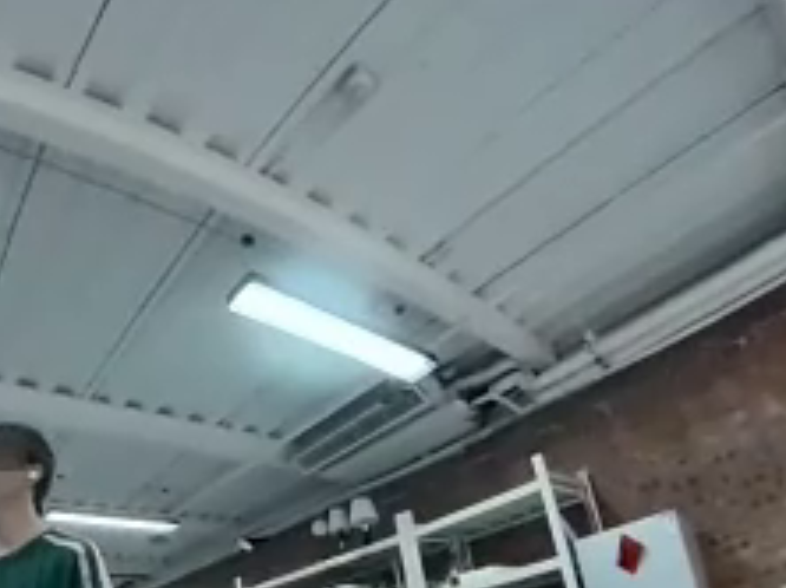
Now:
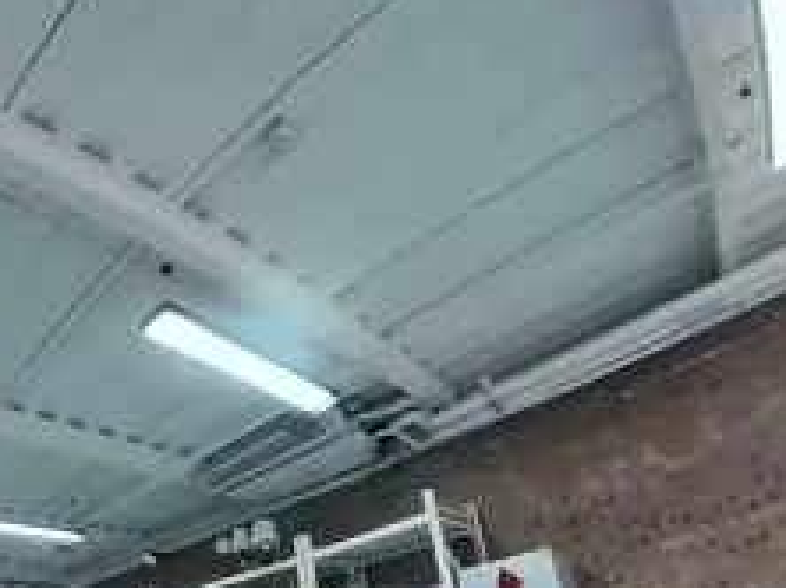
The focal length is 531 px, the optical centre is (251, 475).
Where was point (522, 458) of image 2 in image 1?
[633, 417]
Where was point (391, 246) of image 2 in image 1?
[480, 196]
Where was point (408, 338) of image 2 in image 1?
[504, 295]
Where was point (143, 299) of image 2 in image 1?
[226, 272]
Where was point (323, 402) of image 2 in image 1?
[419, 369]
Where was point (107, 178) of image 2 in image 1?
[179, 149]
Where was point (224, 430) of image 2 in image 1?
[316, 407]
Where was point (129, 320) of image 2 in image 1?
[213, 296]
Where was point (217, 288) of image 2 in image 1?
[302, 256]
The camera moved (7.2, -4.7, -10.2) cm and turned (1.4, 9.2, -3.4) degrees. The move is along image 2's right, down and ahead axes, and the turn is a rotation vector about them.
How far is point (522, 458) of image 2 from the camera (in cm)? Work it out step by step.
In image 1: (633, 417)
Lens distortion: too large to triangulate
Depth: about 328.9 cm
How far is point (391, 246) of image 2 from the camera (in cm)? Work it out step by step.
In image 1: (480, 196)
Lens distortion: too large to triangulate
Depth: about 239.3 cm
